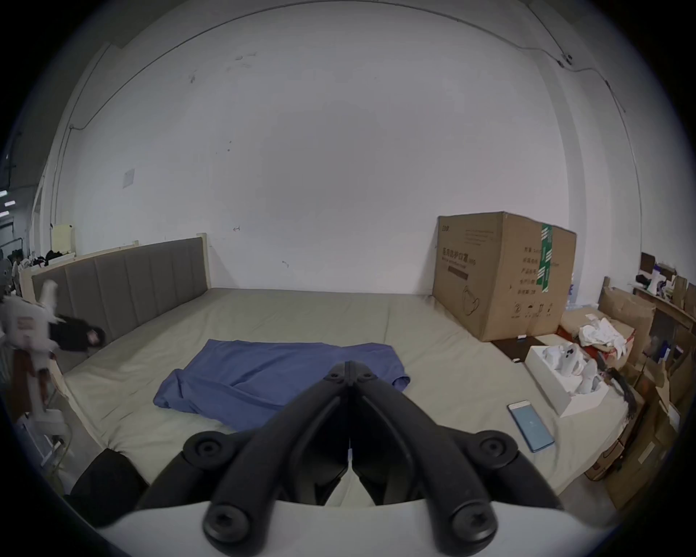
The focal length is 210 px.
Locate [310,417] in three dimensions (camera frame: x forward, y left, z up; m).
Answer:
(0.063, 0.014, -0.051)

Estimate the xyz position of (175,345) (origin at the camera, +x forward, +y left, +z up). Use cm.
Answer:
(54.0, 61.3, -23.6)

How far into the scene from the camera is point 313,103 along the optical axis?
3.151 ft

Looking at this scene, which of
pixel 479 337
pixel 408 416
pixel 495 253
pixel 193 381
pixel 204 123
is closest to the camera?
pixel 408 416

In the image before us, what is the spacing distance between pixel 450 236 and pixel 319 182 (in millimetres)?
784

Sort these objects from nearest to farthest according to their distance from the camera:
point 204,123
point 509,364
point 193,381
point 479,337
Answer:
point 193,381 → point 509,364 → point 479,337 → point 204,123

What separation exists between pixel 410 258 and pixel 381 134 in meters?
0.767

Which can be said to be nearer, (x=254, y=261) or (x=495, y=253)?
(x=495, y=253)

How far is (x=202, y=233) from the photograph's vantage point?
115.0 cm

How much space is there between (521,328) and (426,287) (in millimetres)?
651

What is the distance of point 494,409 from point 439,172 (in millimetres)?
1203

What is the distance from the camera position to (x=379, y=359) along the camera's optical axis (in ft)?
1.824

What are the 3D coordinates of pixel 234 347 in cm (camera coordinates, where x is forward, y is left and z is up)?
(58.5, 37.1, -22.6)

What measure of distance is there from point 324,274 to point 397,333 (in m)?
0.622

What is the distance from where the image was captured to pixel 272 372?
0.492m

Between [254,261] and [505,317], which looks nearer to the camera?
[505,317]

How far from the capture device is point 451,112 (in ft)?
3.077

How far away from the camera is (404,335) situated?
2.380ft

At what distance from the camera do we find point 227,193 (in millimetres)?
1106

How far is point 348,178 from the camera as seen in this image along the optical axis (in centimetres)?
108.5

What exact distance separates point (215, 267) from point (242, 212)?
1.395 feet

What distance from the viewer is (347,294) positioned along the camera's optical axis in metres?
1.181

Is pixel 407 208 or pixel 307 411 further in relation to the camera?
pixel 407 208
